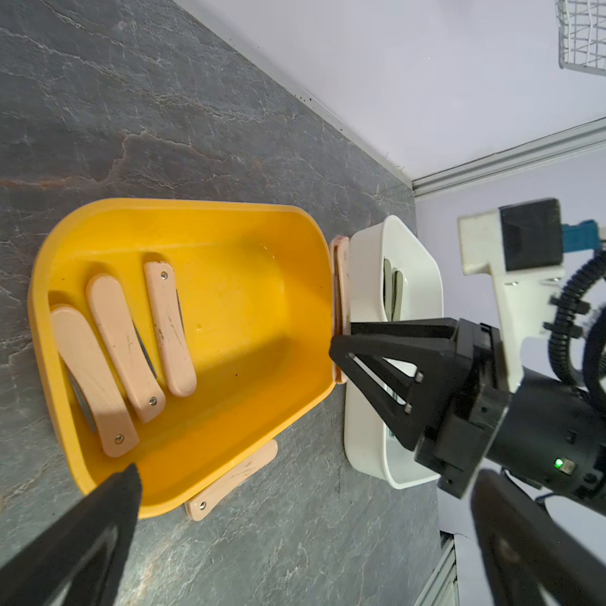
Prompt: Verify: TCP axis passes within 0.04 meters of the yellow tub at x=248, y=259. True or false?
Response: false

Prompt: Estimate how much forward motion is left before the fingertips draw even with the yellow tub.
Response: 0.258 meters in the pointing direction.

